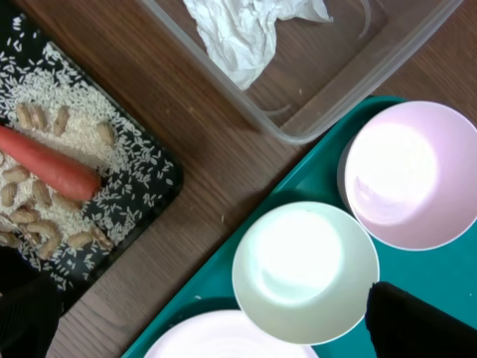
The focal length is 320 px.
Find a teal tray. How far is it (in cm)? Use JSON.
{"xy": [468, 276], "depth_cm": 30.8}
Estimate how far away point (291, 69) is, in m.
0.296
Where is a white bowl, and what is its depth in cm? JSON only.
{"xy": [305, 274], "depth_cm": 29.7}
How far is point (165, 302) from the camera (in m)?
0.313
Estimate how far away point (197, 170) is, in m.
0.304
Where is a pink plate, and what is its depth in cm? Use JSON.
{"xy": [219, 334], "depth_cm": 30.5}
